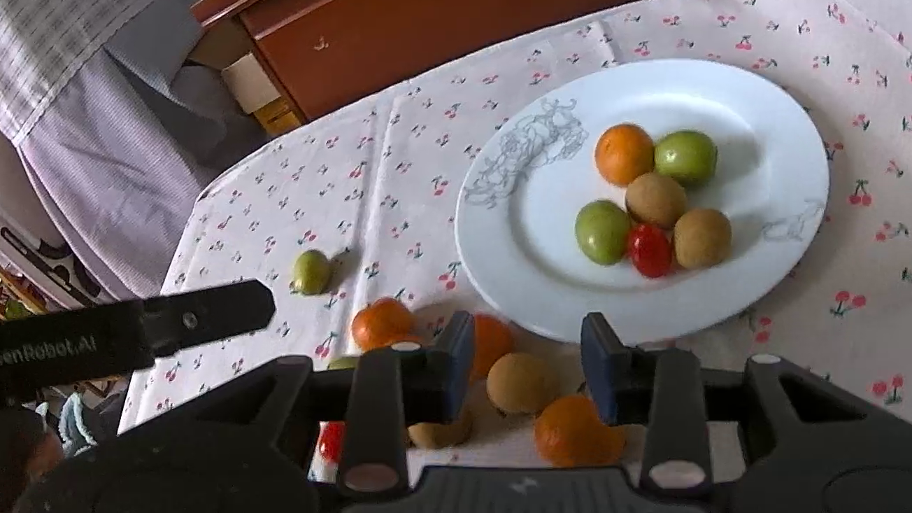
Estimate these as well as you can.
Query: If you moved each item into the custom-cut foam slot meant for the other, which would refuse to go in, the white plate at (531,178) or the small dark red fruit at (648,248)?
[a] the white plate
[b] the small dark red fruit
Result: [a] the white plate
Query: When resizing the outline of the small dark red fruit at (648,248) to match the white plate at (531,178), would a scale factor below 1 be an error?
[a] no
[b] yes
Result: [b] yes
